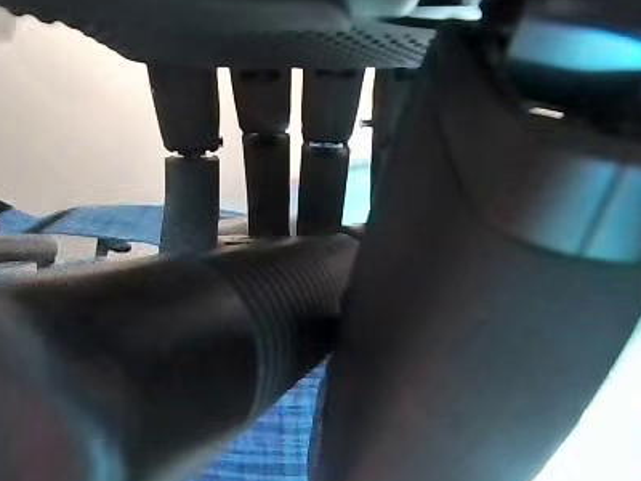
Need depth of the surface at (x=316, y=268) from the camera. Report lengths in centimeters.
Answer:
10cm
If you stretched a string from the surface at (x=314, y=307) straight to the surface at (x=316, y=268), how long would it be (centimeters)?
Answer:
1cm
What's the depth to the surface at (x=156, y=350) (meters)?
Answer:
0.06m
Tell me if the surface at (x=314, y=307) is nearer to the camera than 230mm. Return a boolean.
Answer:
true
